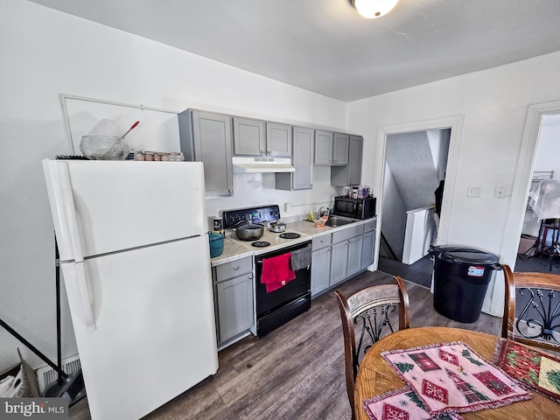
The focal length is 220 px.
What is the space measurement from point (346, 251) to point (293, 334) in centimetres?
130

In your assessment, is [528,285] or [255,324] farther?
[255,324]

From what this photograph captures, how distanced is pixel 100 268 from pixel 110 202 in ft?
1.18

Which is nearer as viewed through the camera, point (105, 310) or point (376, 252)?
point (105, 310)

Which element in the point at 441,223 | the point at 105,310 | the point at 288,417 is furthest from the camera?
the point at 441,223

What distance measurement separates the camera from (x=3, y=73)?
4.58 ft

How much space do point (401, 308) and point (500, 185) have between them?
2171mm

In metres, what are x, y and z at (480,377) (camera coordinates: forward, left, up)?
(0.91, -0.82, -0.69)

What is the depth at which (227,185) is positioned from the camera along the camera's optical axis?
7.06 ft

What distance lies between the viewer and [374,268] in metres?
3.64

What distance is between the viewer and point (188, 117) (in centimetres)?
191

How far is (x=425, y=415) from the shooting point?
76cm

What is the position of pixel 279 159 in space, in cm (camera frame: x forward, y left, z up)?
(246, 0, 56)

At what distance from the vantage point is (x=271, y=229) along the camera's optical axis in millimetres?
2625

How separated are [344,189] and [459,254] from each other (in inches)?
69.3

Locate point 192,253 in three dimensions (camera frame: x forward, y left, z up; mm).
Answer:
(1509, 591, -294)

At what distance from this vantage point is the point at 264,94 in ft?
8.64

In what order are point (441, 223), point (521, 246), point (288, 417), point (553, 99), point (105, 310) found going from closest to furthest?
point (105, 310) → point (288, 417) → point (553, 99) → point (441, 223) → point (521, 246)

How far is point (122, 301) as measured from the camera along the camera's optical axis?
1.28 metres

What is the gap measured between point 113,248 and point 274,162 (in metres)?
1.66

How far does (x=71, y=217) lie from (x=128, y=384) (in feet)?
3.50

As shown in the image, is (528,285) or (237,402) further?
(237,402)

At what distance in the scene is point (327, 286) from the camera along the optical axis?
2.85 m
